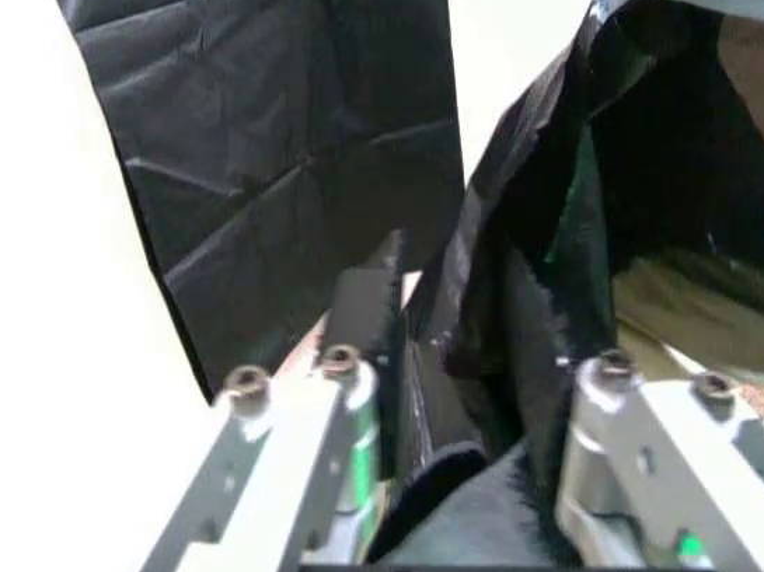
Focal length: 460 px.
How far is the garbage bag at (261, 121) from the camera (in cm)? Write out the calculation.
True span ≈ 27.5 cm
Endpoints: (121, 170), (450, 56)
Apparent span = √((450 - 121)² + (170 - 56)²) = 348 px
Distance = focal length · true span / apparent span = 460 · 27.5 / 348 = 36.4 cm
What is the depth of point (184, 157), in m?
0.319
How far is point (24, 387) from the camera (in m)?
0.334
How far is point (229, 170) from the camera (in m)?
0.351
